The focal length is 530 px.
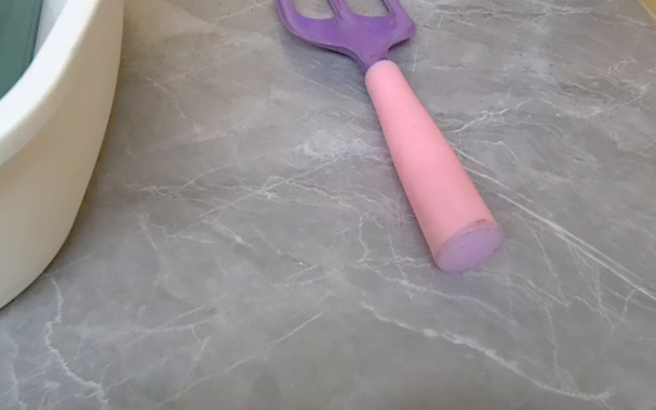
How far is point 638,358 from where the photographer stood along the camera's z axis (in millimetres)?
193

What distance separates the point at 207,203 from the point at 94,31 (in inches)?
3.09

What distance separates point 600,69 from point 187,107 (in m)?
0.224

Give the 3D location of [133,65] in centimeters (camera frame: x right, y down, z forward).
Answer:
(-9.8, -6.5, 26.4)

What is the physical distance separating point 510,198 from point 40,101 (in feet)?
0.605

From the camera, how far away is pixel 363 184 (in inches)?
9.10

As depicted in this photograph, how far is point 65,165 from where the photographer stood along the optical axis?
0.553ft

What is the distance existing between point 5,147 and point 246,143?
125 mm

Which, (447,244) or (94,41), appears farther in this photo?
(447,244)

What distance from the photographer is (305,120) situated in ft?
0.827

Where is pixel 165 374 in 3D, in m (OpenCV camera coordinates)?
(-0.053, 0.052, 0.173)

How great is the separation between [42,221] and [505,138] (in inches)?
7.93

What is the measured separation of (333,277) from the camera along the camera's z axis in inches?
7.90

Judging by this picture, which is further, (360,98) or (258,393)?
(360,98)

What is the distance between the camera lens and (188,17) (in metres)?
0.295

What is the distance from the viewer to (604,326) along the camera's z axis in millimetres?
199

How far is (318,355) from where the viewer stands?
0.182m

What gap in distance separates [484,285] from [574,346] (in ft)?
0.118

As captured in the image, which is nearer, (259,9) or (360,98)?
(360,98)

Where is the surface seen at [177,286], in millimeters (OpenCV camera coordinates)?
(-55, 28, 192)

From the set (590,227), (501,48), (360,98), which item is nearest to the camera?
(590,227)

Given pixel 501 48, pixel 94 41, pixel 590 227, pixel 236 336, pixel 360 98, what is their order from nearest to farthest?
pixel 94 41, pixel 236 336, pixel 590 227, pixel 360 98, pixel 501 48

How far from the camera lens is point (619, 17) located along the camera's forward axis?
1.098 ft
